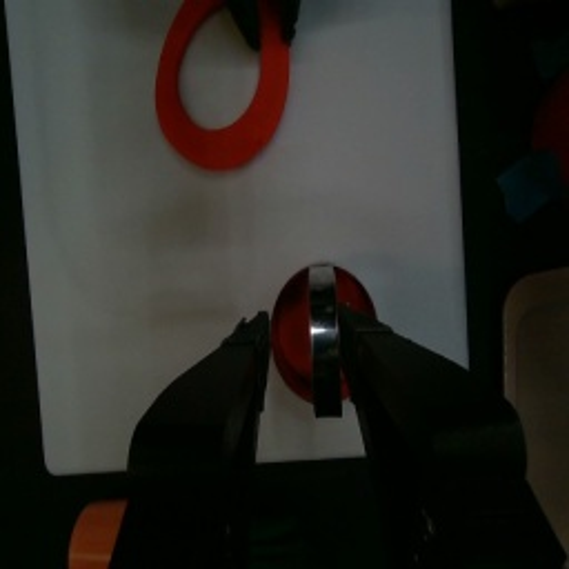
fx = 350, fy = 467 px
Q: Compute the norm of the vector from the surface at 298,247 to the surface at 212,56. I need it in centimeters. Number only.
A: 9.6
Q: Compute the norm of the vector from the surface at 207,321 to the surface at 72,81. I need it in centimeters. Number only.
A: 13.5
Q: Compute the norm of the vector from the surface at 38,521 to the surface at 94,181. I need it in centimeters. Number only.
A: 16.4
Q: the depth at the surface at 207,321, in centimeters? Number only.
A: 20.2
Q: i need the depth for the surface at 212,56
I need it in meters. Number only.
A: 0.197
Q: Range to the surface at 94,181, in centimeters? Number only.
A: 20.7
